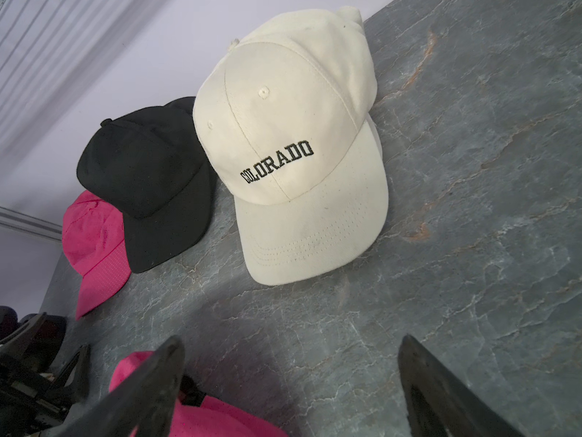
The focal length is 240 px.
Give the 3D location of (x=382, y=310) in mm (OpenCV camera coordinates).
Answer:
(72, 67, 195)

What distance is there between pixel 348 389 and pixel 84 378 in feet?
1.265

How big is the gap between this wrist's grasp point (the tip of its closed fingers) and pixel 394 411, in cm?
12.5

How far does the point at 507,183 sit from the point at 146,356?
0.307m

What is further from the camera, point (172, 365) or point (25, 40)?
point (25, 40)

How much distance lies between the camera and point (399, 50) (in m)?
0.289

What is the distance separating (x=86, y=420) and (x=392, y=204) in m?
0.225

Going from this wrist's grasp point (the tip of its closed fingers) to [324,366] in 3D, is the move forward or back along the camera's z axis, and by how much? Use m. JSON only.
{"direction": "forward", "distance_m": 0.105}

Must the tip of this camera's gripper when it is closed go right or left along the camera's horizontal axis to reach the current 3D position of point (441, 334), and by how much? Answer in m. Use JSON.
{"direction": "right", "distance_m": 0.104}

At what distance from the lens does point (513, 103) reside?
20.2 centimetres

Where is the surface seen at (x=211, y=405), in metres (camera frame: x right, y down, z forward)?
(-0.072, 0.158, 0.224)

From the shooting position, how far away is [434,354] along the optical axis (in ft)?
0.555

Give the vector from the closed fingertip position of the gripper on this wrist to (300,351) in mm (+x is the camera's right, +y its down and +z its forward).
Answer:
(9, 59, 120)

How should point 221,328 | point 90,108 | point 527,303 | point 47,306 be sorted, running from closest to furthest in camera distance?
1. point 527,303
2. point 221,328
3. point 90,108
4. point 47,306

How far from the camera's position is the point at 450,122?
224mm

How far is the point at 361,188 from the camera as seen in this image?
223mm

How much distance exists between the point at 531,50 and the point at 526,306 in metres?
0.202

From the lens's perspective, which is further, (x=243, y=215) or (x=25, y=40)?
(x=25, y=40)

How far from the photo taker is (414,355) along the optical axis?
86mm

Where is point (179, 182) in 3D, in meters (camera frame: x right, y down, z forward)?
(-0.161, -0.048, 0.349)

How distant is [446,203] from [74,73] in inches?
21.26

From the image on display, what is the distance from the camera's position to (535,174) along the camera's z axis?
6.96 inches

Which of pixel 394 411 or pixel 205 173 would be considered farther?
pixel 205 173

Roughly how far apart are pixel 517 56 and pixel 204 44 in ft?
1.234

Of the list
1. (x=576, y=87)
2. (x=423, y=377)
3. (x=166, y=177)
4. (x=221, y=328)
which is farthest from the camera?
(x=166, y=177)

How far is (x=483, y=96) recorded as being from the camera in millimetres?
216

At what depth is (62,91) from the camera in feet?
1.297
